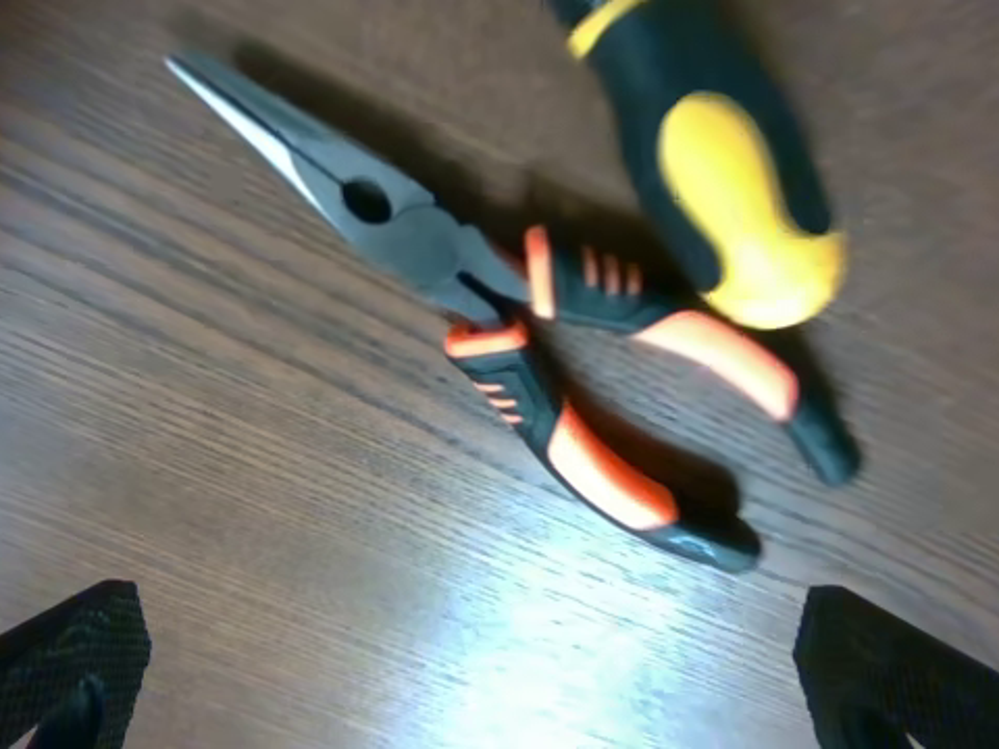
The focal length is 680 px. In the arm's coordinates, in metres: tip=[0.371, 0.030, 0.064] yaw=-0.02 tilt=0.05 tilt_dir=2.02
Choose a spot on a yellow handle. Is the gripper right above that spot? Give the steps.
Yellow handle: pixel (725, 188)
Spot straight below the gripper: (479, 401)
Error right in the image ~ 0.041 m
Error up in the image ~ 0.055 m
Image right, in the arm's axes = (cos(yaw), sin(yaw)) = (cos(-0.02), sin(-0.02)) = (1.000, -0.020)
Image up, in the arm's axes = (-sin(yaw), cos(yaw)) = (0.020, 1.000)
Move = error right * image right + error up * image up = 0.041 * (1.000, -0.020) + 0.055 * (0.020, 1.000) = (0.042, 0.054) m
New position = tip + move = (0.371, 0.030) + (0.042, 0.054) = (0.413, 0.084) m
Distance to move = sqrt(0.042**2 + 0.054**2) = 0.068 m
Lined up (within 0.02 m)? 0.068 >= 0.02, so no
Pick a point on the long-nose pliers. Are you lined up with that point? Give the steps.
Long-nose pliers: pixel (488, 342)
Spot straight below the gripper: (479, 401)
Error right in the image ~ 0.002 m
Error up in the image ~ 0.021 m
Image right, in the arm's axes = (cos(yaw), sin(yaw)) = (cos(-0.02), sin(-0.02)) = (1.000, -0.020)
Image up, in the arm's axes = (-sin(yaw), cos(yaw)) = (0.020, 1.000)
Move = error right * image right + error up * image up = 0.002 * (1.000, -0.020) + 0.021 * (0.020, 1.000) = (0.002, 0.021) m
New position = tip + move = (0.371, 0.030) + (0.002, 0.021) = (0.373, 0.051) m
Distance to move = sqrt(0.002**2 + 0.021**2) = 0.021 m
Lined up (within 0.02 m)? 0.021 >= 0.02, so no
